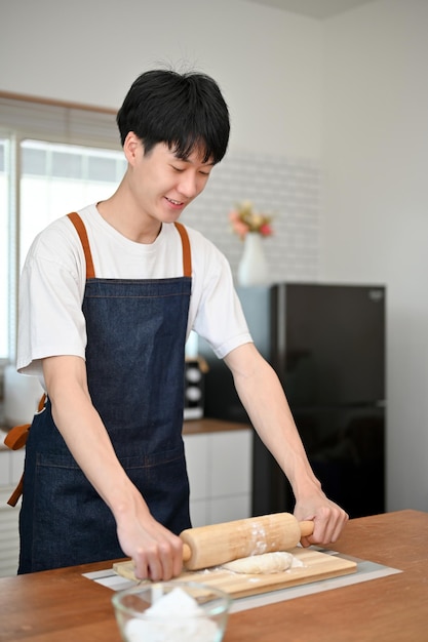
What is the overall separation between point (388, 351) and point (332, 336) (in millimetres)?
637

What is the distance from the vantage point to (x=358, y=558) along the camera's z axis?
1667mm

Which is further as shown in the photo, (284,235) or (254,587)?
(284,235)

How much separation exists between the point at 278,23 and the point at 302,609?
13.7 feet

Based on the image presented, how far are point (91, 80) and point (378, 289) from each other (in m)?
1.78

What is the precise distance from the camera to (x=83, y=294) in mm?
1930

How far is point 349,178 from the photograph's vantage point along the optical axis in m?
4.97

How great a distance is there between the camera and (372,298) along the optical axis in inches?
170

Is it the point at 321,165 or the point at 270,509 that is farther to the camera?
the point at 321,165

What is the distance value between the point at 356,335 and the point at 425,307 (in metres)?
0.45

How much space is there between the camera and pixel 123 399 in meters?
1.96

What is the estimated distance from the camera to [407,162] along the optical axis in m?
4.58

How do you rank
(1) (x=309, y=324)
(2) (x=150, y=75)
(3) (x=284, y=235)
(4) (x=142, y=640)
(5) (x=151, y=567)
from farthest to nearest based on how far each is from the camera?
(3) (x=284, y=235)
(1) (x=309, y=324)
(2) (x=150, y=75)
(5) (x=151, y=567)
(4) (x=142, y=640)

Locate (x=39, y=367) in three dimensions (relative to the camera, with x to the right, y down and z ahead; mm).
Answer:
(-369, 99, 1808)

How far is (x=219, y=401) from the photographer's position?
176 inches

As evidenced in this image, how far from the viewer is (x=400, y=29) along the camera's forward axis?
182 inches

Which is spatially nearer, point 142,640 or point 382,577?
point 142,640

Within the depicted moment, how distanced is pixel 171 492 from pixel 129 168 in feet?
2.48

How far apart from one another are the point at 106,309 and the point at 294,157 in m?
3.28

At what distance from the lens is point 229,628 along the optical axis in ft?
4.16

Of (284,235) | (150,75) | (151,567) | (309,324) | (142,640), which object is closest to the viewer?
(142,640)

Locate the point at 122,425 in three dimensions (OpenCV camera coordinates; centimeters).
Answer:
(-21, 24, 196)

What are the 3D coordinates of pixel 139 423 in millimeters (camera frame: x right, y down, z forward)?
(-173, 236, 1977)
